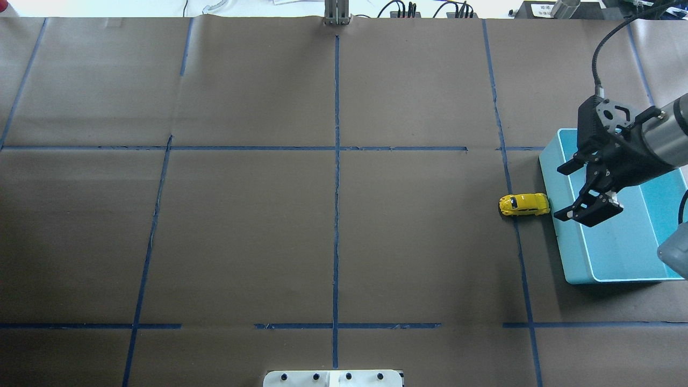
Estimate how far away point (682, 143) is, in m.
0.433
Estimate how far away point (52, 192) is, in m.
0.855
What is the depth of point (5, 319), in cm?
75.3
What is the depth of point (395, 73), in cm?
98.0
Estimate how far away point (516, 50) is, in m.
1.008
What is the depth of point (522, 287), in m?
0.788
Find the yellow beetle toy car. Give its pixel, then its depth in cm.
(516, 204), 81.1 cm
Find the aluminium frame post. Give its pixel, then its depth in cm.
(336, 12), 99.3 cm
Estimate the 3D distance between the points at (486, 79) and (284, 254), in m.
0.674
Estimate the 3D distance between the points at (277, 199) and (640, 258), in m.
0.799
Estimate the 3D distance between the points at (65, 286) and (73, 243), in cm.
9.3
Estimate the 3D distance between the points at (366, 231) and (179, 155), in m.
0.475
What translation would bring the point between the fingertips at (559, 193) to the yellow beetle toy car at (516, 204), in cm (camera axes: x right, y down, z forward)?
0.8, 2.3, 18.0
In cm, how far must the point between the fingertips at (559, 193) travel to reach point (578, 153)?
7.1
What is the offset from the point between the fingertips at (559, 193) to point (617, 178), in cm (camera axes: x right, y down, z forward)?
1.0, -2.1, -12.0
